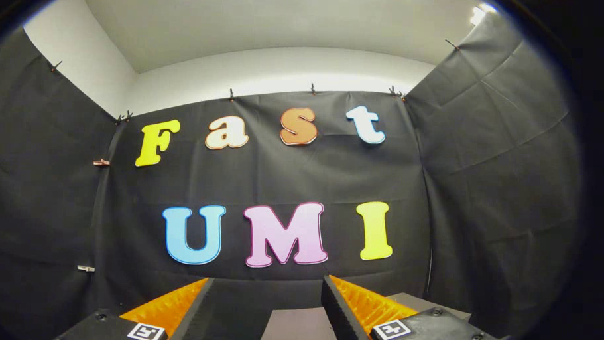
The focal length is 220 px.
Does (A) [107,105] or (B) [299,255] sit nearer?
(B) [299,255]

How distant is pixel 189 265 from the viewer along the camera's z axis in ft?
2.57

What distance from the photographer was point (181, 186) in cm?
95.8

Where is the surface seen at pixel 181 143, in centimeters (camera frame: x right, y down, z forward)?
(-66.6, -18.4, 107.6)

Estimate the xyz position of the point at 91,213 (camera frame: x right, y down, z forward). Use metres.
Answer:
(-1.189, 0.251, 0.772)

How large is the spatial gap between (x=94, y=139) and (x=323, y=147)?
1.42m

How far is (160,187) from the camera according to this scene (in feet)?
3.10

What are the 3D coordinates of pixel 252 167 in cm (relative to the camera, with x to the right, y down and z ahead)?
(-24.0, -1.9, 103.7)

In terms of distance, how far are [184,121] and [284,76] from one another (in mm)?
1155

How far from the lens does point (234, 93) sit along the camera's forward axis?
1.30 m

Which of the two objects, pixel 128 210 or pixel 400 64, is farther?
pixel 400 64

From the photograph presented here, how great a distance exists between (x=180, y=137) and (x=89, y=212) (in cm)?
76.7

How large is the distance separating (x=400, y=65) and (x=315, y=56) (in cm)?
108.7

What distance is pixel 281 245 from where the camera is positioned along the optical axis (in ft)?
2.87

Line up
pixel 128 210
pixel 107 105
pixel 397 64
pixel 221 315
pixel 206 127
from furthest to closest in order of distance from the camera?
pixel 397 64 → pixel 107 105 → pixel 206 127 → pixel 128 210 → pixel 221 315

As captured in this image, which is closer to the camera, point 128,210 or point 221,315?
point 221,315

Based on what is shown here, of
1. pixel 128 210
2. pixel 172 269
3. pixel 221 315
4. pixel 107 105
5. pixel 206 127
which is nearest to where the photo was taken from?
pixel 221 315

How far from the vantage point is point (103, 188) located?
0.89 metres

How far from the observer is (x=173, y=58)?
1.93m

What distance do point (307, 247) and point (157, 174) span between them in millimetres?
883

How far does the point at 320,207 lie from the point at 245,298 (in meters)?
0.57

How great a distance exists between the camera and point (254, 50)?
2130 mm

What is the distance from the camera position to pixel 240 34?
74.24 inches
